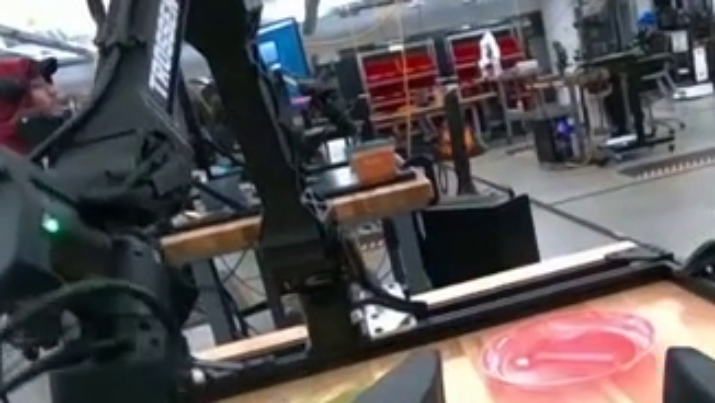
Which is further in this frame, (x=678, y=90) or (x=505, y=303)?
(x=678, y=90)

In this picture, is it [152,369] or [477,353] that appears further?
[477,353]

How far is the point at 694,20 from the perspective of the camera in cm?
511.5

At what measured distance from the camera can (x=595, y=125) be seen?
5.373 metres

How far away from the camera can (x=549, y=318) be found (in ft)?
2.318

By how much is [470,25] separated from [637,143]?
5.142ft

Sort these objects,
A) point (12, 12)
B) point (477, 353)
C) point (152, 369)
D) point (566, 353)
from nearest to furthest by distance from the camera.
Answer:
point (152, 369) → point (566, 353) → point (477, 353) → point (12, 12)

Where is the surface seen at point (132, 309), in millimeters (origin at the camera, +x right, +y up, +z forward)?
(-117, -59, 397)

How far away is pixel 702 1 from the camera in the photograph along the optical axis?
5200 mm

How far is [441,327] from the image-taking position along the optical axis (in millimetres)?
729

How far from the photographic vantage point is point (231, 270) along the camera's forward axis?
235.9 centimetres

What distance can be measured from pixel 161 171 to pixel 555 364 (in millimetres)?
360

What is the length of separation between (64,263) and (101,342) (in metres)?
0.046

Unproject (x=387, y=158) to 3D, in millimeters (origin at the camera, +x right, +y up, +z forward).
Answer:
(93, 118, 2051)

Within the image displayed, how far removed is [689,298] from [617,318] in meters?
0.086

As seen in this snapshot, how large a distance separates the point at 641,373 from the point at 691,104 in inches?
211.82

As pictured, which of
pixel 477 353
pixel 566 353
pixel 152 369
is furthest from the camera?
pixel 477 353

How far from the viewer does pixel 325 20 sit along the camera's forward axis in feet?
17.901

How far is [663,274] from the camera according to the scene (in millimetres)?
742

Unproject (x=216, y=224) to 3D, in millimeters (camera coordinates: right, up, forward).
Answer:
(-389, -71, 2116)

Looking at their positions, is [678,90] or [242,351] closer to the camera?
[242,351]

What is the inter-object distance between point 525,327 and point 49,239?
0.470 m

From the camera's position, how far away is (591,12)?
5.360 meters
